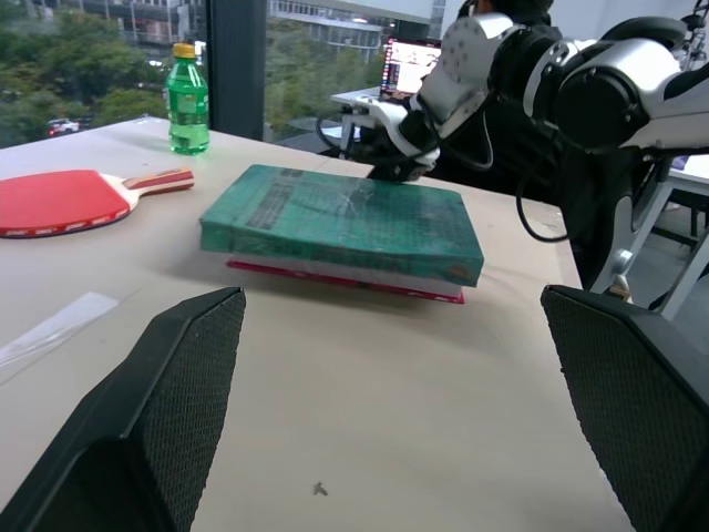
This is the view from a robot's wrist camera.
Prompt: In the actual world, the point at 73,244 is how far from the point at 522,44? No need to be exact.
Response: Looks like 439 mm.

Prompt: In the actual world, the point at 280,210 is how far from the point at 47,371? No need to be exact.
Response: Looks like 217 mm.

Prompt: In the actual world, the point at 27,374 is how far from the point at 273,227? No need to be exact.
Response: Looks like 198 mm.

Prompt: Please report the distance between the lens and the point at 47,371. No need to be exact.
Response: I'd say 273 mm.

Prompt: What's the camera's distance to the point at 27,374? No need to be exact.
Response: Approximately 270 mm.

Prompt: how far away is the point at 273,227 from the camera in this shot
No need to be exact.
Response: Maybe 371 mm.

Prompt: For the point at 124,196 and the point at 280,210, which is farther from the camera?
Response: The point at 124,196 is deeper.

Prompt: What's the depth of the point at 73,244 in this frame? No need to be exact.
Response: The camera is 410 mm from the point at 73,244.

